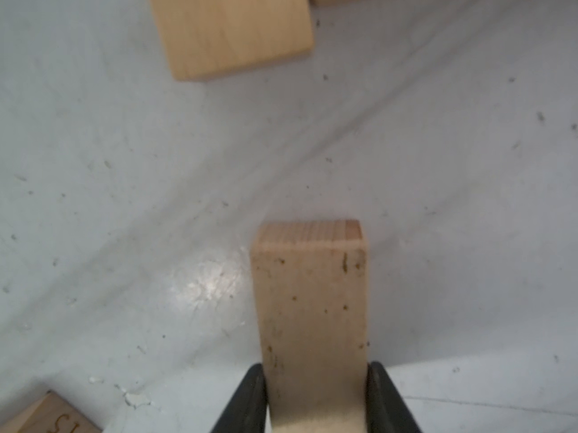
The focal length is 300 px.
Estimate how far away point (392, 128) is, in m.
0.076
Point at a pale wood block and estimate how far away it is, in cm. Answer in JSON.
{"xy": [308, 259], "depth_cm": 7.2}
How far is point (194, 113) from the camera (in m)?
0.076
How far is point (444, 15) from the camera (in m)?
0.068
